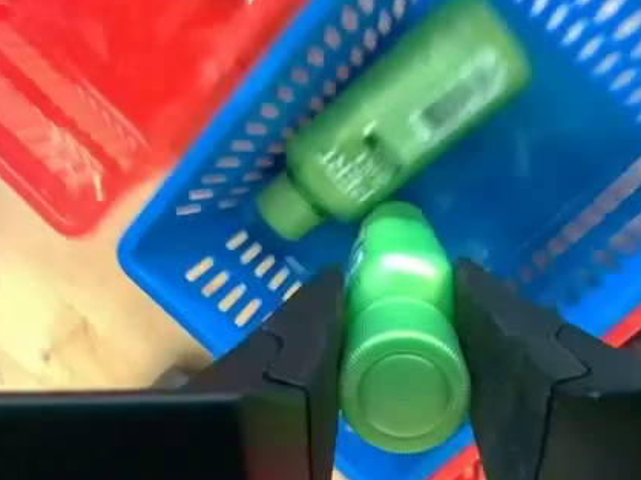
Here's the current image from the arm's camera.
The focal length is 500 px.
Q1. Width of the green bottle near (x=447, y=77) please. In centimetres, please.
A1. 3.4 centimetres

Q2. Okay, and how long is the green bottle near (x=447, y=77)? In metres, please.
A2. 0.100 metres

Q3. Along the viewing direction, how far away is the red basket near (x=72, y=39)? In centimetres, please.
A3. 19.6 centimetres

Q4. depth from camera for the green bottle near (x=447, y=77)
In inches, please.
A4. 5.9 inches

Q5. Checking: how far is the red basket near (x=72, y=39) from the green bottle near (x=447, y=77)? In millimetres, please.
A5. 149 millimetres

